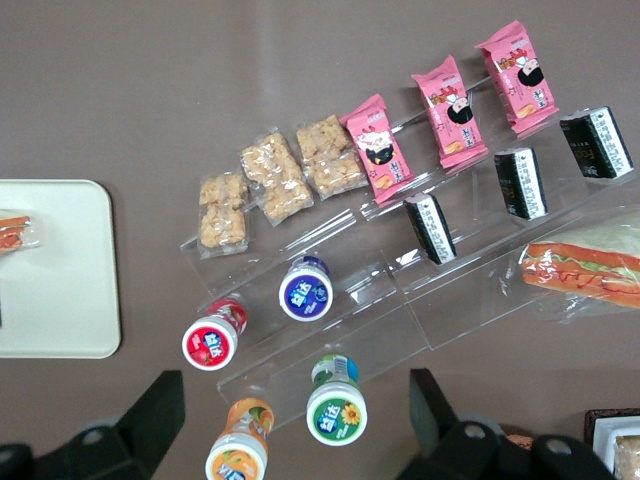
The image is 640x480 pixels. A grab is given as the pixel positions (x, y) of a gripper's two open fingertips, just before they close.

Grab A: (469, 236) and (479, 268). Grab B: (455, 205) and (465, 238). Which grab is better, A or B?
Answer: A

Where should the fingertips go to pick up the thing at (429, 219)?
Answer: [[407, 238], [449, 221]]

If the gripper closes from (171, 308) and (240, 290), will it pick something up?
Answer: No

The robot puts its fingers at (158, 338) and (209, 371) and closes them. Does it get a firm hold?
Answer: No

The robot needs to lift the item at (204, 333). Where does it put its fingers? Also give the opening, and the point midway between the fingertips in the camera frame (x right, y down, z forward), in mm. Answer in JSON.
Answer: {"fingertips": [[188, 316], [243, 354]], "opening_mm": 75, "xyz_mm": [-121, 106, 430]}

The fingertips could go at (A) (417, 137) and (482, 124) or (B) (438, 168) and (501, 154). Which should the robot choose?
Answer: A

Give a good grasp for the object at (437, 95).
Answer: [[417, 137], [475, 109]]

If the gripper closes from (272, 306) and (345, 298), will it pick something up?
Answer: Yes

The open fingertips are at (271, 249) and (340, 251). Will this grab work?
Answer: No

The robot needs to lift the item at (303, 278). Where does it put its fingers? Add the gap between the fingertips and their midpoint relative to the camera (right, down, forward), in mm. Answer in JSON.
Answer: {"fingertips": [[273, 280], [341, 294]], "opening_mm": 75, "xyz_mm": [-18, 51, 422]}

